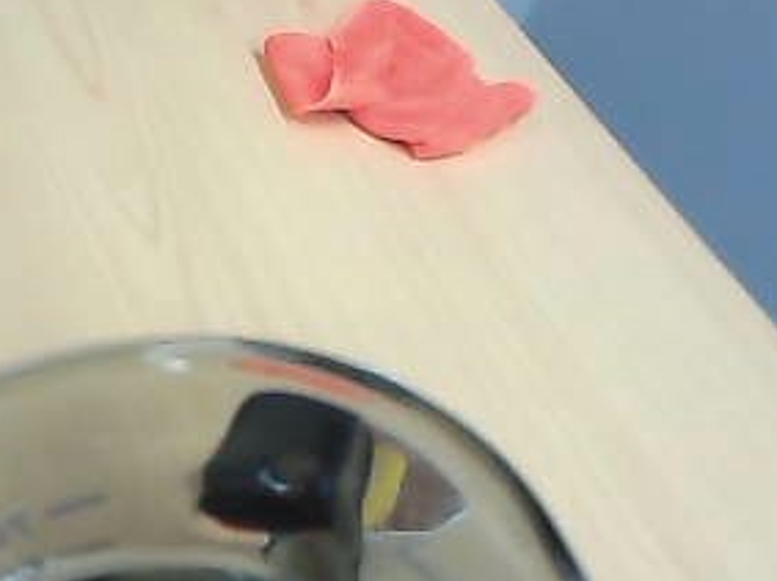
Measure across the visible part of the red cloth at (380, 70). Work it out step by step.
True size ≈ 16.4 cm
Endpoints: (274, 34), (519, 118)
Size in pixels = √((519 − 274)² + (118 − 34)²) = 259 px
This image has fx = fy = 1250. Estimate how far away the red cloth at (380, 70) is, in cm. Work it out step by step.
Depth = focal length × true size ÷ size in pixels = 1250 × 16.4 ÷ 259 = 79.2 cm
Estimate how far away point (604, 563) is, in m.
0.522
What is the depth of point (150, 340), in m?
0.520
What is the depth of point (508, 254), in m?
0.684
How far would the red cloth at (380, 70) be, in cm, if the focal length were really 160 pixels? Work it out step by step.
Depth = focal length × true size ÷ size in pixels = 160 × 16.4 ÷ 259 = 10.1 cm
